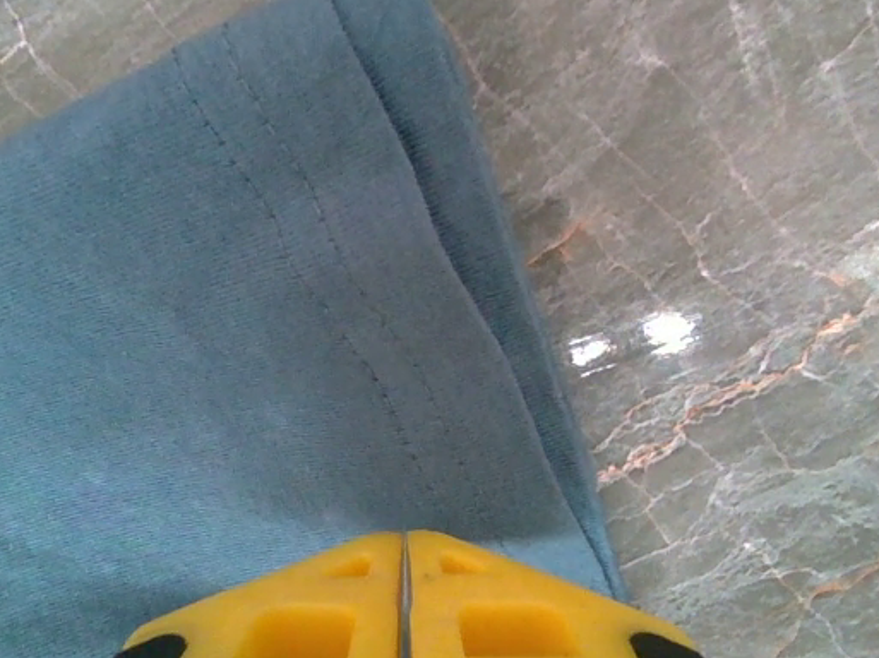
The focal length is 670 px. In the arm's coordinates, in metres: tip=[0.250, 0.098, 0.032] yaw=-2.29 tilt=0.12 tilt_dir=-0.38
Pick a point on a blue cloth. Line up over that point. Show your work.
Blue cloth: at (201, 333)
Going straight down, the gripper lands at: (409, 512)
Error right in the picture ~ -0.030 m
Error up in the picture ~ 0.030 m
Picture right, in the arm's axes = (cos(yaw), sin(yaw)) = (cos(-2.29), sin(-2.29)) = (-0.659, -0.752)
Picture up, in the arm's axes = (-sin(yaw), cos(yaw)) = (0.752, -0.659)
Move = error right * picture right + error up * picture up = -0.030 * (-0.659, -0.752) + 0.030 * (0.752, -0.659) = (0.042, 0.003) m
New position = tip + move = (0.250, 0.098) + (0.042, 0.003) = (0.292, 0.101) m
Distance to move = sqrt(0.042**2 + 0.003**2) = 0.042 m
Lined up before moving (within 0.02 m)? 0.042 >= 0.02, so no
